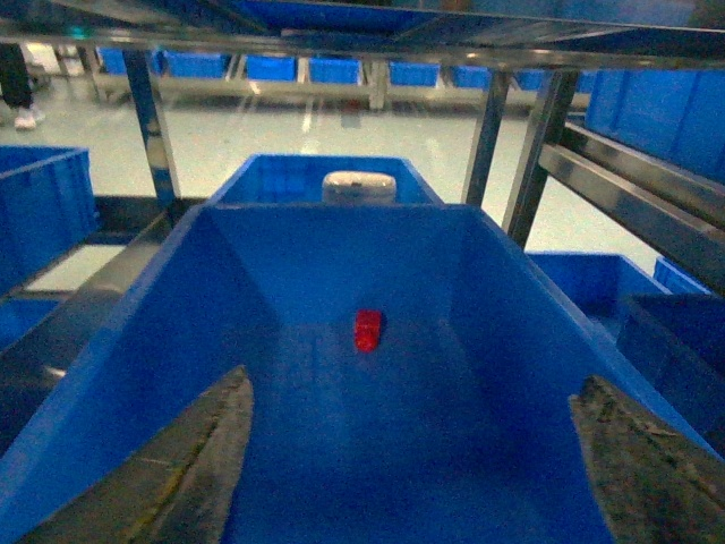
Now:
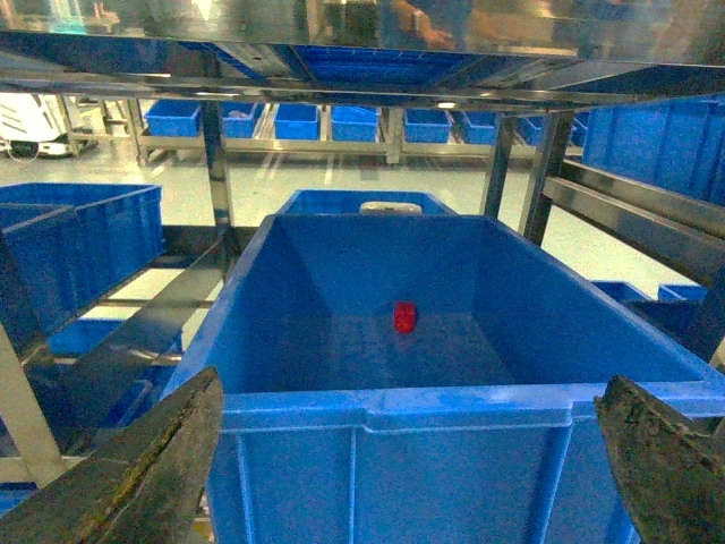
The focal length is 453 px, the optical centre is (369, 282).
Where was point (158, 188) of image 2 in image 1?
[84, 152]
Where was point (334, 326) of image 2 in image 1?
[282, 342]
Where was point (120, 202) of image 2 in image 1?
[26, 175]
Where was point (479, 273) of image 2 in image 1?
[459, 275]
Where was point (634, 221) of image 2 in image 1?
[649, 211]
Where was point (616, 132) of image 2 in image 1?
[628, 90]
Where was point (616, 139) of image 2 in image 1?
[627, 100]
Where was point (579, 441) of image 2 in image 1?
out of view
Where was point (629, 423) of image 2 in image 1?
on the gripper
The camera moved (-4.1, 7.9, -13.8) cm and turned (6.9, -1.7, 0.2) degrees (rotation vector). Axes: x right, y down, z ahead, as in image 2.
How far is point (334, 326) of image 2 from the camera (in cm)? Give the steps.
In image 1: (282, 342)
Lens distortion: small
Corrected for the turn = (282, 342) rotated by (-6.9, 1.7, -0.2) degrees = (294, 399)
Parallax in y = 399 - 326 = 73 px
Pixels from centre = 399 - 282 = 117 px
Depth = (focal length * move down - pixels from centre * move ahead) / parallax = (453 * 7.9 - 117 * (-13.8)) / 73 = (3578.7 - (-1614.6)) / 73 = 5193.3 / 73 = 71.1 cm
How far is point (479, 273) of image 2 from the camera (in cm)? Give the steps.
In image 1: (459, 275)
Lens distortion: small
Corrected for the turn = (459, 275) rotated by (-6.9, 1.7, -0.2) degrees = (474, 330)
Parallax in y = 330 - 273 = 57 px
Pixels from centre = 330 - 282 = 48 px
Depth = (focal length * move down - pixels from centre * move ahead) / parallax = (453 * 7.9 - 48 * (-13.8)) / 57 = (3578.7 - (-662.4)) / 57 = 4241.1 / 57 = 74.4 cm
